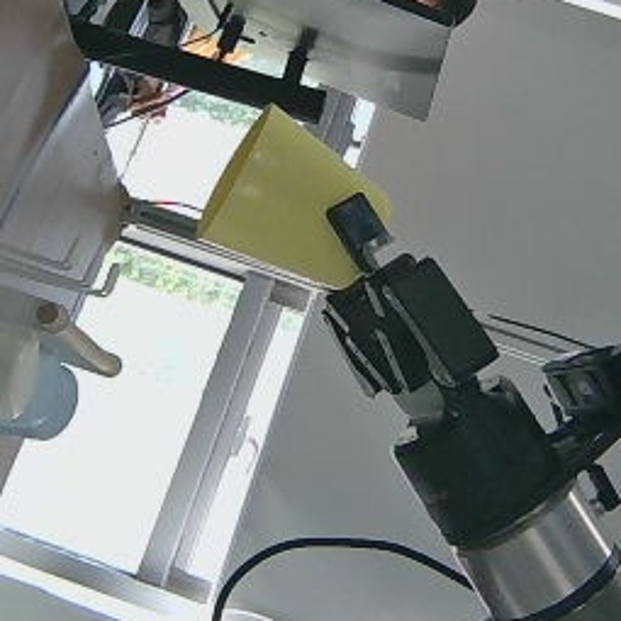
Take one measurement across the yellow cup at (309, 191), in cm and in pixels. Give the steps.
Real size: about 6.9 cm
Edges: (268, 264), (332, 152)
Apparent size = sqrt((332 - 268)^2 + (264 - 152)^2) = 129 px
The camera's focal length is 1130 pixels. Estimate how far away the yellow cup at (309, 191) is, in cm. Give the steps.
Distance = focal length * real size / apparent size = 1130 * 6.9 / 129 = 60.4 cm
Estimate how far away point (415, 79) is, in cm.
124.1
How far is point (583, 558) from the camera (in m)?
0.567
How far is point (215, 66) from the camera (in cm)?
127.8
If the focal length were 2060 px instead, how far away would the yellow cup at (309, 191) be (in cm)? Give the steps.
Distance = focal length * real size / apparent size = 2060 * 6.9 / 129 = 110.2 cm
